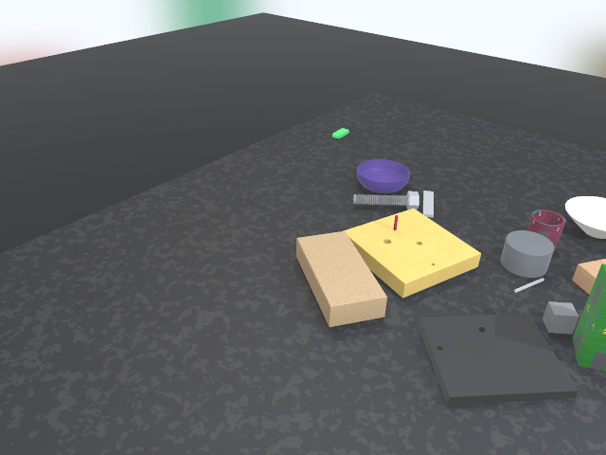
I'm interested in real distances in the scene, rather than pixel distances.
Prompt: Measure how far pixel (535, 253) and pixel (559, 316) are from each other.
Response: 10.6 centimeters

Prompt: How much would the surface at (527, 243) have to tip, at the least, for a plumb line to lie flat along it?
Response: 90 degrees

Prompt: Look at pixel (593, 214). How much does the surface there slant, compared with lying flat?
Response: 41 degrees

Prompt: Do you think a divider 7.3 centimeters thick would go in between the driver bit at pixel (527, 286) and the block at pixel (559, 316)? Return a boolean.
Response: false

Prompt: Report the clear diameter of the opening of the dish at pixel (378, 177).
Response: 8.5 centimeters

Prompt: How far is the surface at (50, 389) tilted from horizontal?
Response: 0 degrees

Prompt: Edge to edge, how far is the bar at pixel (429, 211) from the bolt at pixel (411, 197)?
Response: 0.8 centimeters

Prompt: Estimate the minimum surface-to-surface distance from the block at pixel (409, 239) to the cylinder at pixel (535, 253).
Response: 3.4 centimeters

